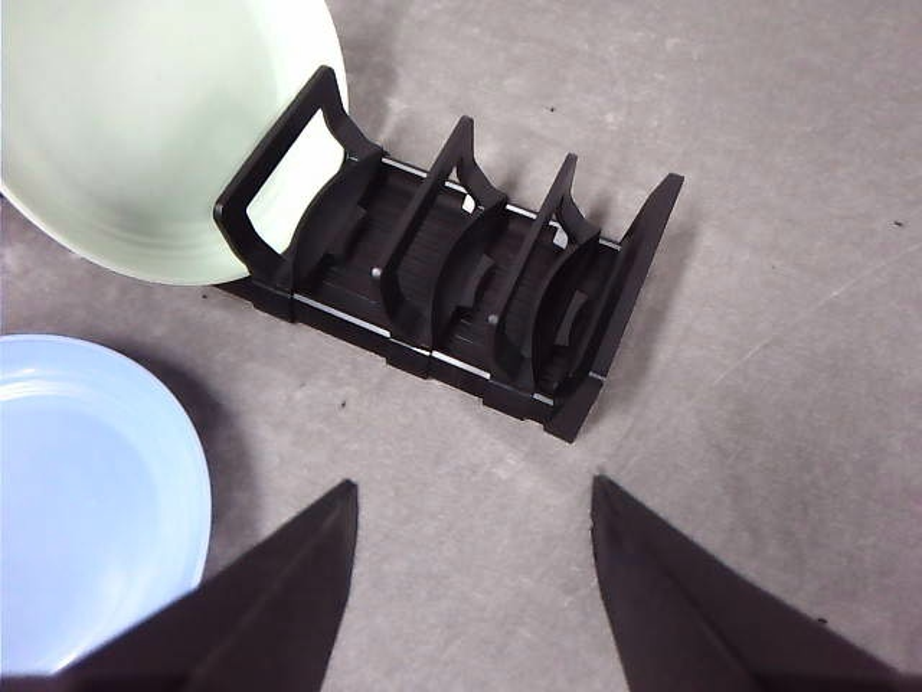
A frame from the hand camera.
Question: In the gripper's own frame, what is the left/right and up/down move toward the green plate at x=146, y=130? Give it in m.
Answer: Left: 0.160 m, then up: 0.054 m.

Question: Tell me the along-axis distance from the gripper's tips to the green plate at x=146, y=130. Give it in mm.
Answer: 232 mm.

